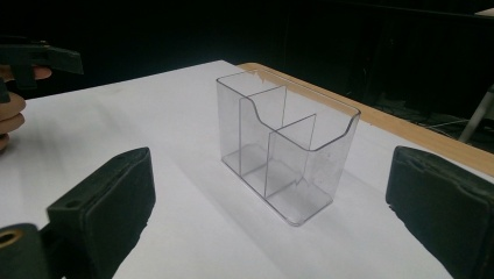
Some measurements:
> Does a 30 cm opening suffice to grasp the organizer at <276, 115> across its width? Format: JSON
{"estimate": true}
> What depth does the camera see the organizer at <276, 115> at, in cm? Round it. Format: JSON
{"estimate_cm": 27}
